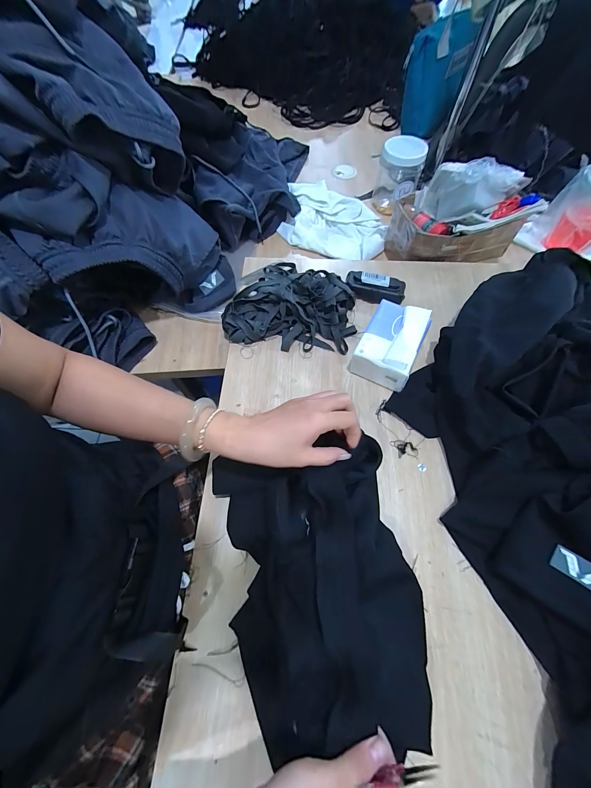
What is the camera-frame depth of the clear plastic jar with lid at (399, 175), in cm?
67.1
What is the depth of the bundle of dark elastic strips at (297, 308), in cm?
51.4
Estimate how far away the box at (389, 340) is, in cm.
45.9
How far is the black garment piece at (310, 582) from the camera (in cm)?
33.8
